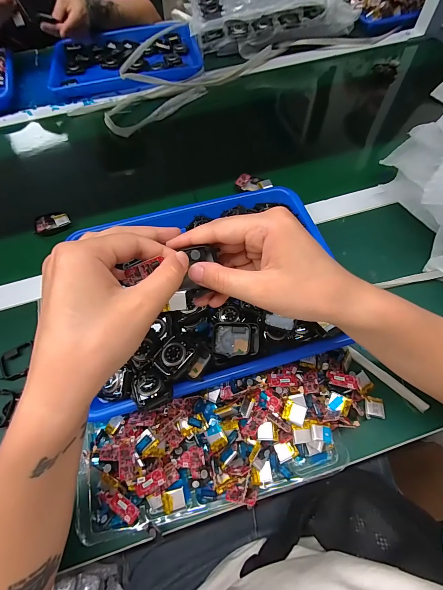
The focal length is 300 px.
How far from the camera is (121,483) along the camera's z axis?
0.281m

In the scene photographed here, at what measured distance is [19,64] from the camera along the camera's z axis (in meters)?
0.697

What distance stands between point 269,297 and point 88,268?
0.357ft

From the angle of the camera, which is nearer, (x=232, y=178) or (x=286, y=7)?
(x=286, y=7)

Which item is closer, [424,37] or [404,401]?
[404,401]

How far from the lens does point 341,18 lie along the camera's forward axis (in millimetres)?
651

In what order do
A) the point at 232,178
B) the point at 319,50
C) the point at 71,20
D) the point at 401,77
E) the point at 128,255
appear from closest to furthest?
1. the point at 128,255
2. the point at 71,20
3. the point at 319,50
4. the point at 401,77
5. the point at 232,178

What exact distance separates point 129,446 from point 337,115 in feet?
5.540

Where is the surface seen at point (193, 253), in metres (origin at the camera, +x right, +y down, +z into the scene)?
(-0.020, -0.030, 0.211)

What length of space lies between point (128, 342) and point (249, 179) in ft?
1.301

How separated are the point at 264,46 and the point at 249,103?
1365 millimetres

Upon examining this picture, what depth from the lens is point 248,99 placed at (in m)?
1.851

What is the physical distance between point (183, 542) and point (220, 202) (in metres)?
0.488

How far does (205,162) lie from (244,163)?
273mm

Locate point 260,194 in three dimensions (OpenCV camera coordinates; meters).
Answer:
(0.055, -0.143, 0.419)

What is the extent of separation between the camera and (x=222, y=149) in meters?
2.028

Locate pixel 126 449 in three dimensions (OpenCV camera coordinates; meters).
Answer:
(-0.087, 0.143, 0.273)

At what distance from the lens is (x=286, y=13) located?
63.7cm

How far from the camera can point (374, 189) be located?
440mm

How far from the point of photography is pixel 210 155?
204.0cm

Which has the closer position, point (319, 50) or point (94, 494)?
point (94, 494)

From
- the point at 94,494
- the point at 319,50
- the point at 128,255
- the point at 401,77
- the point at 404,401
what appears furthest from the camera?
the point at 401,77

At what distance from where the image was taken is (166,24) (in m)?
0.716
